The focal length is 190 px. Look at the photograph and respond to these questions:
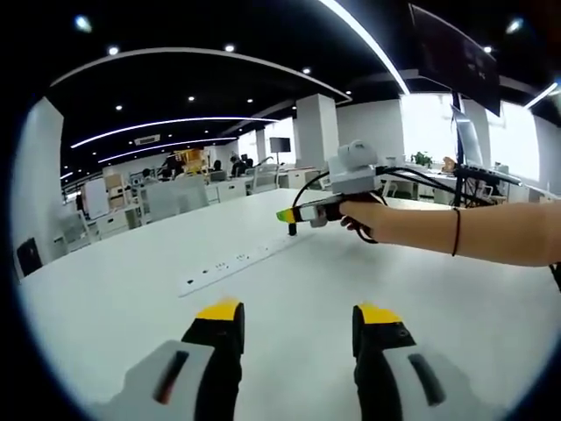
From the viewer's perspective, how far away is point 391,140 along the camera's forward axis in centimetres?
393.9

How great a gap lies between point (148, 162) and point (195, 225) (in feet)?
21.108

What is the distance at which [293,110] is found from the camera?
4994 mm

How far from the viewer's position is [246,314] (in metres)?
0.184

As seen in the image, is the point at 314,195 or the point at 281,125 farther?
the point at 281,125

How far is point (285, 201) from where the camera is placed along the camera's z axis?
2.483ft

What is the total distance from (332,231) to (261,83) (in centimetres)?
406.5

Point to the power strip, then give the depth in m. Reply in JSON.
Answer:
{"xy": [230, 263], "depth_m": 0.299}

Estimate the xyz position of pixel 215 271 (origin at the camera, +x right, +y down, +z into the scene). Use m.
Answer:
(-0.130, 0.090, 0.273)

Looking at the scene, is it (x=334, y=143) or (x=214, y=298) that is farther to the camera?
(x=334, y=143)

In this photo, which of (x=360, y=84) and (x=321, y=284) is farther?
(x=360, y=84)

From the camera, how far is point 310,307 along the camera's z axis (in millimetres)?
190

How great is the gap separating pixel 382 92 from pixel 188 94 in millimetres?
4526

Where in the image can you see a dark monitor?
(456, 61)

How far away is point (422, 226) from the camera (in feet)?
0.608

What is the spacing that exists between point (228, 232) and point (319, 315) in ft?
1.117

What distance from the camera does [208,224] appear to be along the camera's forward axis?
1.735 ft

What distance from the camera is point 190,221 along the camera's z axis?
58.5 centimetres

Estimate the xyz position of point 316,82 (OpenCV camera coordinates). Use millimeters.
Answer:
(461, -2770, 3090)

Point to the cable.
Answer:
(412, 175)
